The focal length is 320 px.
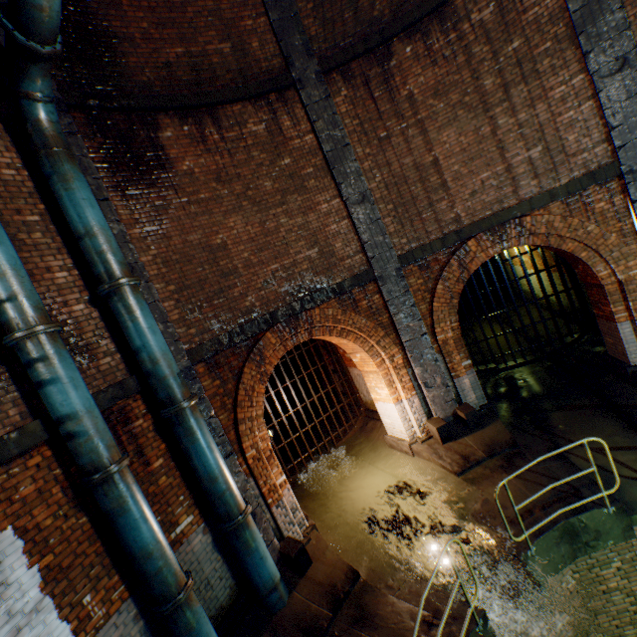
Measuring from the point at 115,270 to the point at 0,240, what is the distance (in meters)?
1.29

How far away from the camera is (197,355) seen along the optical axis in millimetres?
6035

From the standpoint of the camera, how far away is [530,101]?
6984 mm

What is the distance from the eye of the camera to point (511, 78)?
23.0 ft

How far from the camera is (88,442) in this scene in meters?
4.05

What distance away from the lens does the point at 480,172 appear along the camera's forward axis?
7625 mm

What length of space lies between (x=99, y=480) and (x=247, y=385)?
2910 mm

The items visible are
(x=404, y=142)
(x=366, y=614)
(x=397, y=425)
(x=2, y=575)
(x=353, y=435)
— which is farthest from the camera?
(x=353, y=435)

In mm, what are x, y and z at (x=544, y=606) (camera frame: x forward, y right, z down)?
(5410, 3846, 4895)

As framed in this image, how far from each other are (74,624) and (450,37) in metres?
12.1

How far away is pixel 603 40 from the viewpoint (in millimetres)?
6055

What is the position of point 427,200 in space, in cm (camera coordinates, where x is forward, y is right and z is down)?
(795, 272, -295)

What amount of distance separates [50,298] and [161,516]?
12.2 feet

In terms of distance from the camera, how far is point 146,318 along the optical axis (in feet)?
16.6

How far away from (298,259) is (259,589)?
6440 mm

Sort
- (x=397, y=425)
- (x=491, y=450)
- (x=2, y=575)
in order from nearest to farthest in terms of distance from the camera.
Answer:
1. (x=2, y=575)
2. (x=491, y=450)
3. (x=397, y=425)

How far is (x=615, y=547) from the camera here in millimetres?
5473

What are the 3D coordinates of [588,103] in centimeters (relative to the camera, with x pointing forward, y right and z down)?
(656, 556, -444)

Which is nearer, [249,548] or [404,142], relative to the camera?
[249,548]

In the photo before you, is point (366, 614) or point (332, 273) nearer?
point (366, 614)

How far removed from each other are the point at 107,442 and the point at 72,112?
5.65m

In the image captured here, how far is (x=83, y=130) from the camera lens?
566cm

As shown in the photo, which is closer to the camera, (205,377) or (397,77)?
(205,377)
